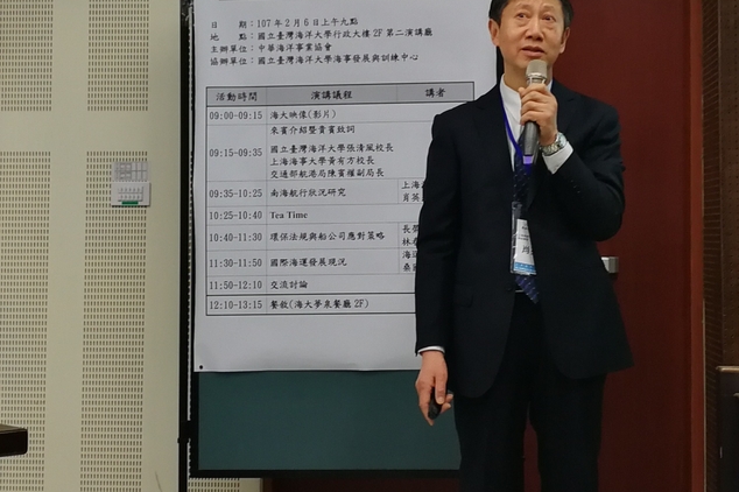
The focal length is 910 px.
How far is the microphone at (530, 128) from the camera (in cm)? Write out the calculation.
Edges: (538, 58), (528, 158)
Real size parallel to the image plane ≈ 21.3 cm
Size in the image = √((538 − 528)² + (158 − 58)²) = 100 px
Distance from the camera = focal length × real size / size in the image = 910 × 21.3 / 100 = 193.8 cm
